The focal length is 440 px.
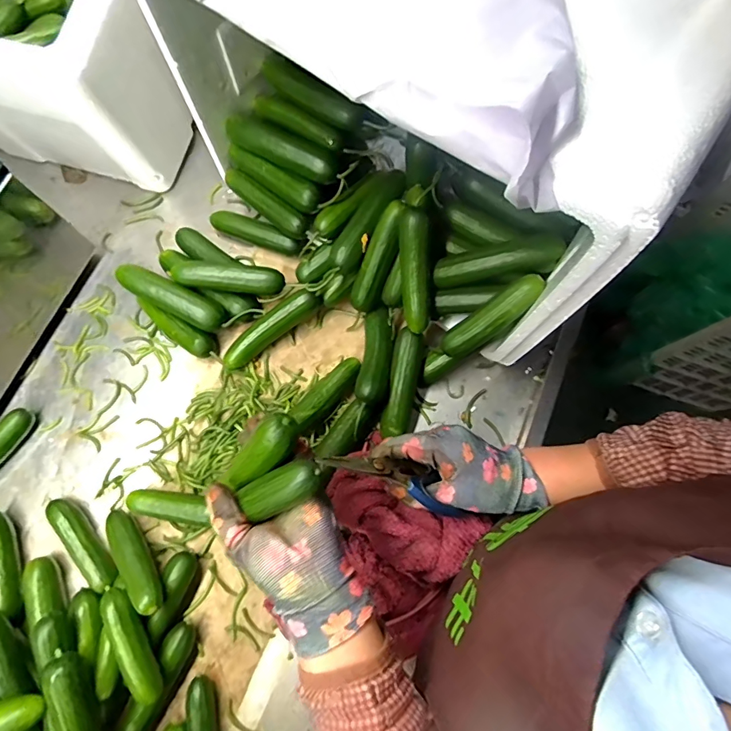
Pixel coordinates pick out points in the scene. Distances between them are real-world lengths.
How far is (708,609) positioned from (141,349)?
55.6cm

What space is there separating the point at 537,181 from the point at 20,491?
589 mm

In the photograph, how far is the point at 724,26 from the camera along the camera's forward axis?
0.274 meters

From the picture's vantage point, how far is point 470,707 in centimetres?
24.5

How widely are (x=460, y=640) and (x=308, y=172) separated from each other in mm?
455

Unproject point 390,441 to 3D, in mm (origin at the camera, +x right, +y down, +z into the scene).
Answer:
(21, 63, 362)

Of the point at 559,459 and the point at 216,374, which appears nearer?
the point at 559,459

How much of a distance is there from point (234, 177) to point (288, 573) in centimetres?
44.9

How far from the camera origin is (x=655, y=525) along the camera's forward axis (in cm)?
24.8

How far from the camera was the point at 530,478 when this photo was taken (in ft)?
1.189

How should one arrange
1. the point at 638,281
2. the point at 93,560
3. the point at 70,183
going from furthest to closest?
the point at 638,281, the point at 70,183, the point at 93,560

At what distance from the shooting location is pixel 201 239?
0.540 metres

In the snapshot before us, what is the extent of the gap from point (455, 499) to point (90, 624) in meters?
0.376

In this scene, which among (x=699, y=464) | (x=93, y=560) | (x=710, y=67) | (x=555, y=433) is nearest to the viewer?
(x=710, y=67)

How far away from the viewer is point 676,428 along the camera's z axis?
0.355 meters

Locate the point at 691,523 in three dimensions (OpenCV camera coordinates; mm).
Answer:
(180, 88, 241)

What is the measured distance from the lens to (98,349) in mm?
526

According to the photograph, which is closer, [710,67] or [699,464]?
[710,67]

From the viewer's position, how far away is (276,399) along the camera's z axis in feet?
1.655

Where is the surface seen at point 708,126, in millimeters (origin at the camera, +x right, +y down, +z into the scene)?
(197, -137, 250)

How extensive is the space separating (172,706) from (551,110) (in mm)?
582

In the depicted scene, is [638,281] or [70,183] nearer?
[70,183]

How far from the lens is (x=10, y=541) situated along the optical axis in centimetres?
45.7
